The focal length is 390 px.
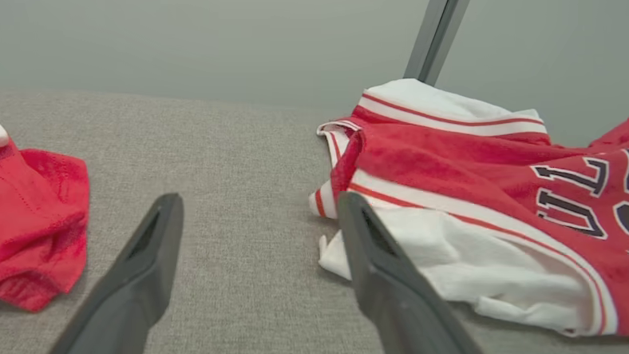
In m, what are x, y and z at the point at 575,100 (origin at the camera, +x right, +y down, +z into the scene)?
(0.467, -0.139, 0.752)

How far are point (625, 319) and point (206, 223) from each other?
216 millimetres

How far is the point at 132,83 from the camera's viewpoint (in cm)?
58.6

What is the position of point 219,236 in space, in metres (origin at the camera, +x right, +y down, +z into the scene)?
(-0.053, 0.033, 0.217)

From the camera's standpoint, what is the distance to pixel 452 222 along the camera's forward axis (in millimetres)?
210

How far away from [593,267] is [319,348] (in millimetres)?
154

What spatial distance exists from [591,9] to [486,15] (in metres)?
0.169

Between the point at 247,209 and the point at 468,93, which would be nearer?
the point at 247,209

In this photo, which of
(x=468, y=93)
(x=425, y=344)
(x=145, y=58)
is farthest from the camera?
(x=468, y=93)

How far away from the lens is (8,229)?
0.538 ft

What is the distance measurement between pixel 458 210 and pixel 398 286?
15.6cm

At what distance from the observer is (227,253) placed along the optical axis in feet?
0.685

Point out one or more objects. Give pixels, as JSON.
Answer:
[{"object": "jersey", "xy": [477, 166]}]

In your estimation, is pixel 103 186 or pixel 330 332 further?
pixel 103 186

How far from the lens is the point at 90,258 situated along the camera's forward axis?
0.190 m

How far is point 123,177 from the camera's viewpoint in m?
0.244

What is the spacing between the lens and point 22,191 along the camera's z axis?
0.193 metres

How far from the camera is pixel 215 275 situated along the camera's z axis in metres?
0.197
